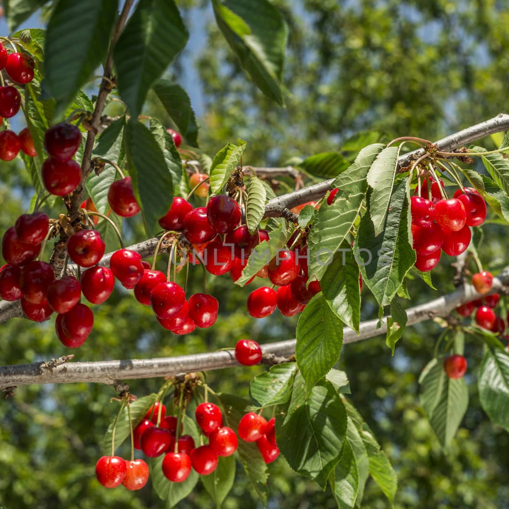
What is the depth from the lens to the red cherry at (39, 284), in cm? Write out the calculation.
Opposite edges: (37, 260), (37, 304)
Actual size across the line of sight ~ 2.8 cm
Size in pixels = 304 - 260 = 44 px
Focal length ~ 1540 px
Depth = focal length * actual size / size in pixels = 1540 * 2.8 / 44 = 98.0 cm
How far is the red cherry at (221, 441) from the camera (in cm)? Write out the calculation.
Opposite edges: (223, 426), (223, 457)
Actual size across the line of sight ~ 2.4 cm
Size in pixels = 457 - 426 = 31 px
Depth = focal length * actual size / size in pixels = 1540 * 2.4 / 31 = 119.2 cm
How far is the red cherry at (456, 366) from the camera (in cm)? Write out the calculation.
Opposite edges: (455, 354), (455, 379)
Actual size across the line of sight ~ 2.3 cm
Size in pixels = 379 - 354 = 25 px
Depth = focal length * actual size / size in pixels = 1540 * 2.3 / 25 = 141.7 cm
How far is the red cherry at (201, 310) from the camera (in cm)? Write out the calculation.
Opposite edges: (203, 293), (203, 328)
Actual size across the line of sight ~ 2.5 cm
Size in pixels = 328 - 293 = 35 px
Depth = focal length * actual size / size in pixels = 1540 * 2.5 / 35 = 110.0 cm
